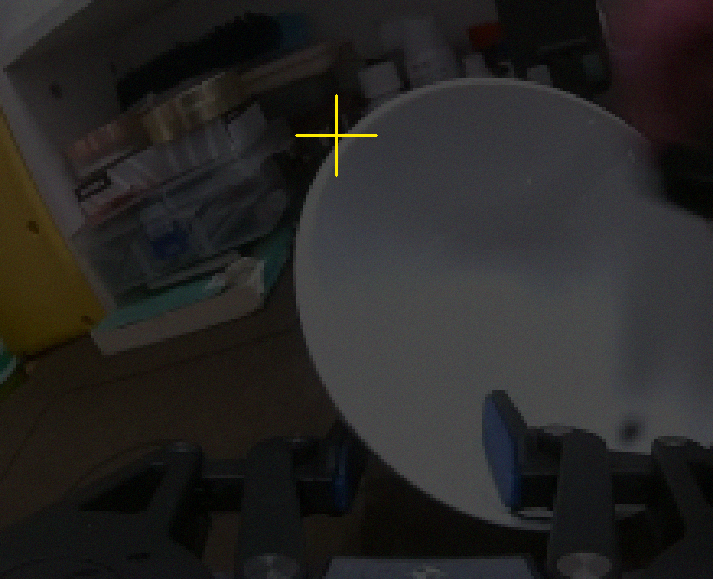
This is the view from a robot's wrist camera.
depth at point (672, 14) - 0.08 meters
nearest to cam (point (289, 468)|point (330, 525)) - point (289, 468)
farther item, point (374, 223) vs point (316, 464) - point (374, 223)
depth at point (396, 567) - 0.06 meters
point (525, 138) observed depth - 0.15 meters
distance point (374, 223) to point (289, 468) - 0.07 meters
